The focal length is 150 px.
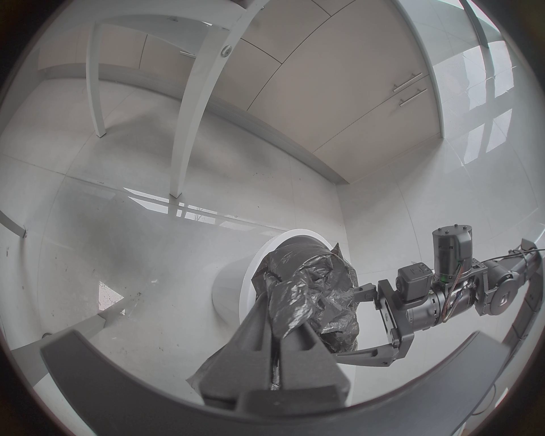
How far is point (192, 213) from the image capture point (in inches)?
14.74

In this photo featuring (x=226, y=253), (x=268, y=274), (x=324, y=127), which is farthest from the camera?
(x=324, y=127)

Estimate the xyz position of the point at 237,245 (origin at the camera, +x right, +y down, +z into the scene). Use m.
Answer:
(-0.103, 0.081, 0.427)

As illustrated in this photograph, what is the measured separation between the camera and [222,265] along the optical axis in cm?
37.7

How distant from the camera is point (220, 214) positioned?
427mm

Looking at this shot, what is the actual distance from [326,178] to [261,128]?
1.879 feet

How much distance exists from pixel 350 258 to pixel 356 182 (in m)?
0.498

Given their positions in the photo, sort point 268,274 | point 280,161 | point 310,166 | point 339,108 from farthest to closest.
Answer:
point 310,166 > point 280,161 > point 339,108 > point 268,274

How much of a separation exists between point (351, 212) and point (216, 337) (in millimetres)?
948

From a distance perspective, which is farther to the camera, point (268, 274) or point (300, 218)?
point (300, 218)

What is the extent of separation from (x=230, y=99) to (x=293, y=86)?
234mm

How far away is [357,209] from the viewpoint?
0.858 m

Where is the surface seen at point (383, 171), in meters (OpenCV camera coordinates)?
(0.679, -0.282, 0.743)

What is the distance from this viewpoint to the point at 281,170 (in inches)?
27.01

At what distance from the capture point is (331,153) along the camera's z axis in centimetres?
69.9

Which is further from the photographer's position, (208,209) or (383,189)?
(383,189)

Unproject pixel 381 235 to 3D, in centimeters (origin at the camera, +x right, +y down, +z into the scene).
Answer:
(60.9, 9.7, 70.2)

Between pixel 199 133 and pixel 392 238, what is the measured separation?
1.027 metres

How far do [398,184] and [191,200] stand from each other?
39.05 inches

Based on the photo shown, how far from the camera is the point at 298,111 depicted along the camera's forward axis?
496 millimetres

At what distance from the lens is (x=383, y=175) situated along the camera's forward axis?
74.1 centimetres

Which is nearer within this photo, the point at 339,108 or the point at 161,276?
the point at 161,276

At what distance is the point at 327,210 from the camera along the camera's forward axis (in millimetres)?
828
